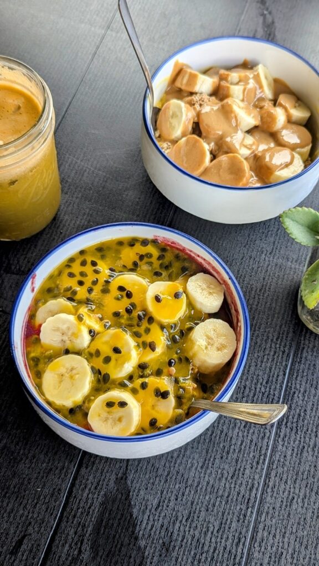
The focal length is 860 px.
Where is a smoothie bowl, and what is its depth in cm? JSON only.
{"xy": [129, 338], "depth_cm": 56.9}
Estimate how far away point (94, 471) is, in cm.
57.4
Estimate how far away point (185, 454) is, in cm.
58.2
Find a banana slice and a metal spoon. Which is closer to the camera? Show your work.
Banana slice: at (211, 345), depth ≈ 56.8 cm
Metal spoon: at (244, 410), depth ≈ 50.6 cm
Depths: 50.6 < 56.8
Answer: metal spoon
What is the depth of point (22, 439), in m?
0.582
